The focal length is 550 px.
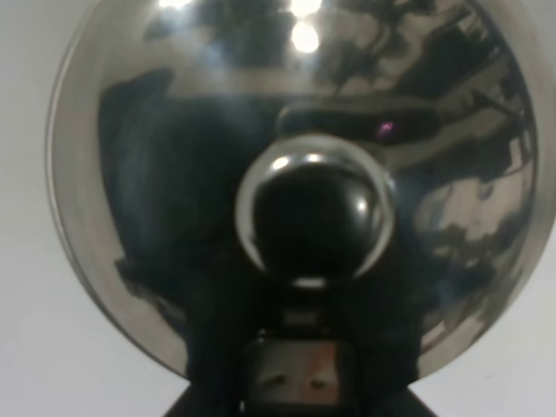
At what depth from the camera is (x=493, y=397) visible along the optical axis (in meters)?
0.28

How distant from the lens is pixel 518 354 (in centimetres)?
25.3

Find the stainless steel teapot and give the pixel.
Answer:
(168,174)

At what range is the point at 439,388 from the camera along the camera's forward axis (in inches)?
12.25

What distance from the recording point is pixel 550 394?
25.7cm

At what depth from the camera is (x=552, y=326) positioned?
0.23 meters

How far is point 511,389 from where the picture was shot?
273 millimetres
